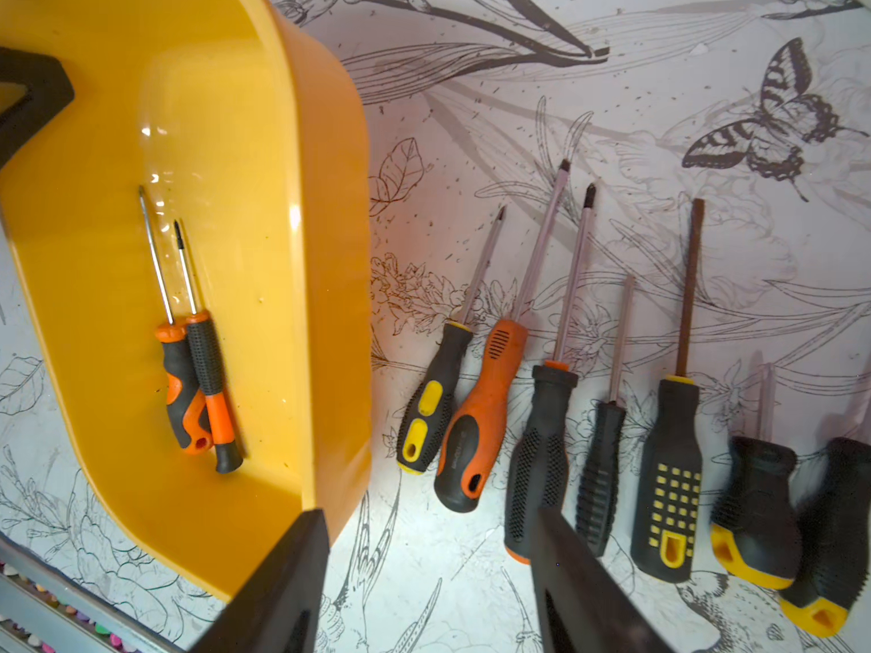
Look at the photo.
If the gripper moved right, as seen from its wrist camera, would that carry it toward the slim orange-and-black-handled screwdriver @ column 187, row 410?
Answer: no
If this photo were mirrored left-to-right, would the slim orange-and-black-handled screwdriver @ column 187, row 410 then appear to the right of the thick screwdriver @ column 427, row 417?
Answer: yes
